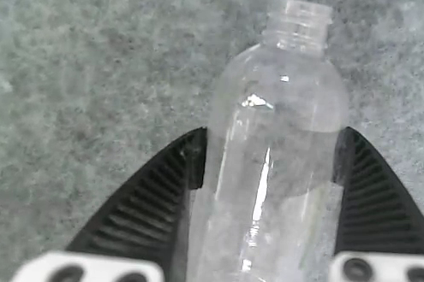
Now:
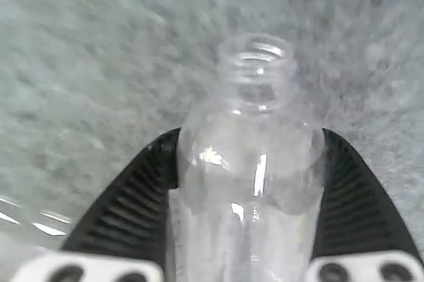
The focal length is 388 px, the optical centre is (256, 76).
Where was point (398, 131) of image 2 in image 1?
[407, 69]
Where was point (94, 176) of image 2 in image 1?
[5, 138]
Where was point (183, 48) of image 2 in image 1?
out of view
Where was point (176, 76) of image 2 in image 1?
out of view
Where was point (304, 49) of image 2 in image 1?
out of view
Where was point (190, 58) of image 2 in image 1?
out of view
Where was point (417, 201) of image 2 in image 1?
out of view
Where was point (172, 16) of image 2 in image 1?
out of view
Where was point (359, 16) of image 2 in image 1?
out of view
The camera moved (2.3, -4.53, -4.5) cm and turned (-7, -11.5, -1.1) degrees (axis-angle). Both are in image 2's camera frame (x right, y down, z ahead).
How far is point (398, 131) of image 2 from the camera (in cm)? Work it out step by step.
Match in image 1: (407, 69)
Lens distortion: small
Corrected for the turn = (407, 69) rotated by (7, 11.5, 1.1) degrees = (509, 22)
Parallax in x = 509 - 398 = 111 px
Pixels from centre = 509 - 256 = 253 px
Depth = (focal length × move right - pixels from centre × move ahead) / parallax = (388 × 2.3 - 253 × (-4.5)) / 111 = (892.4 - (-1138.5)) / 111 = 2030.9 / 111 = 18.3 cm
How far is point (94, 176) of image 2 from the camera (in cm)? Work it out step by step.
Match in image 1: (5, 138)
Lens distortion: small
Corrected for the turn = (5, 138) rotated by (7, 11.5, 1.1) degrees = (105, 83)
Parallax in y = 83 - 176 = -93 px
Pixels from centre = 83 - 76 = 7 px
Depth = (focal length × move down - pixels from centre × move ahead) / parallax = (388 × (-4.53) - 7 × (-4.5)) / (-93) = (-1757.64 - (-31.5)) / (-93) = -1726.14 / (-93) = 18.6 cm
